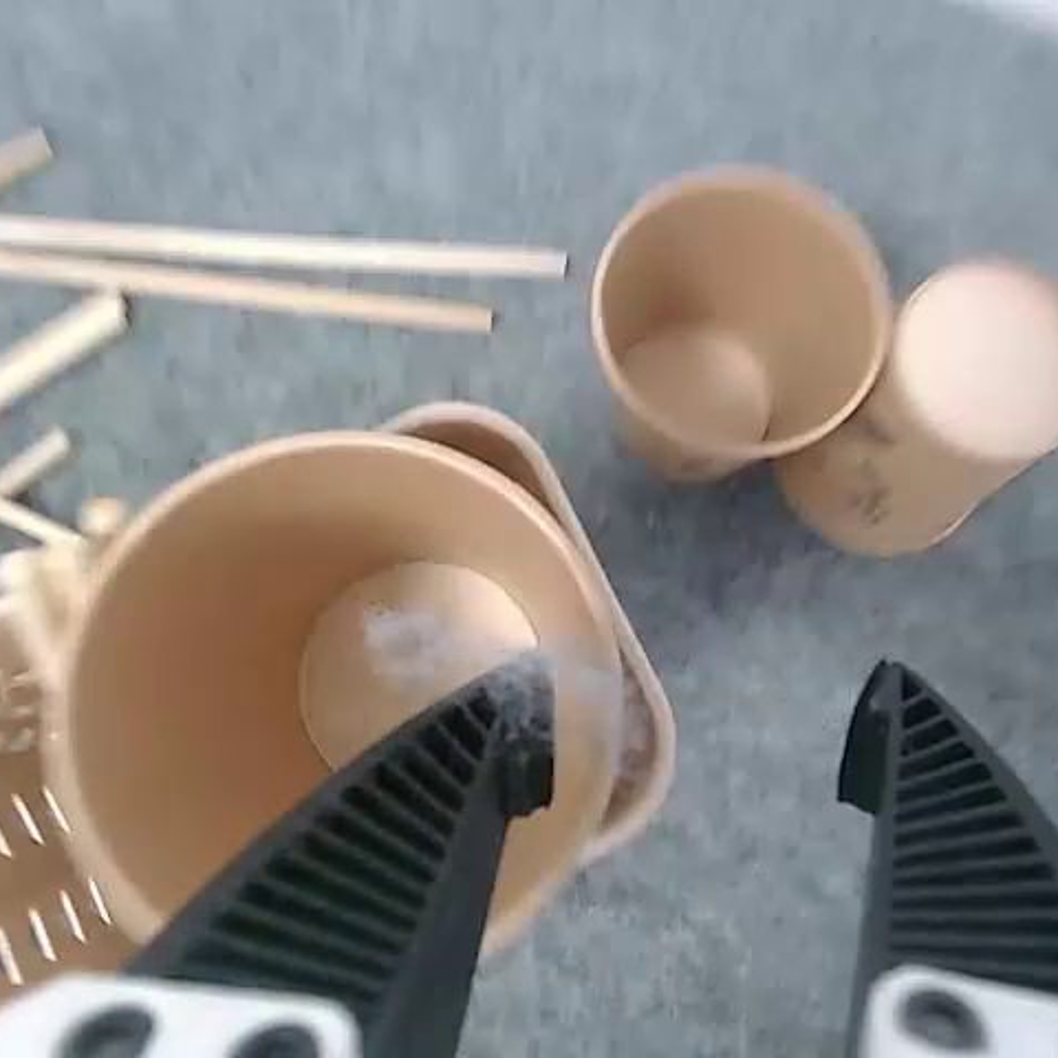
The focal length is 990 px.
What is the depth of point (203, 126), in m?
0.340
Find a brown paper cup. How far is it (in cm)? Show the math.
Pixel: (990, 380)
Edge pixels: (887, 358), (1008, 479)
Apparent span = sqrt((1008 - 887)^2 + (479 - 358)^2) = 171 px
Physical span: about 4.7 cm
Distance from the camera = focal length * physical span / apparent span = 990 * 4.7 / 171 = 27.2 cm
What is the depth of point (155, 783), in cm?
16.4
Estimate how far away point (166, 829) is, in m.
0.160
